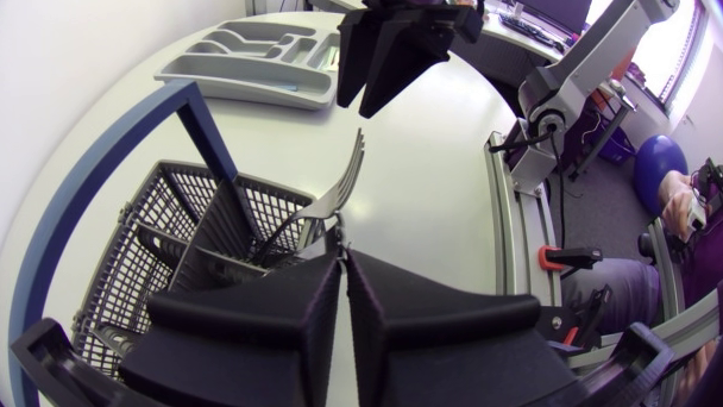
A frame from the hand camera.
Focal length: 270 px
### what depth is the spot at pixel (370,237) at
In millimetres, please. A rough figure will do. Leave out the unit.
306

### camera distance: the spot at pixel (164,142) less than the spot at pixel (530,243)?
No

### The spot at pixel (153,133) — depth? In millimetres, please. A rough figure will do. Leave out the unit.
350

### What distance is the spot at pixel (495,17) from the camera at? In millimetres, please. A rough figure will do. Leave out the unit.
1108

### I'm trying to tell which is farther from the camera, the spot at pixel (190,155) or the spot at pixel (514,232).
spot at pixel (190,155)

### Now find how far the spot at pixel (514,232) is from the spot at pixel (370,237). In millimetres, please. A rough figure will do. Leave out the unit.
173

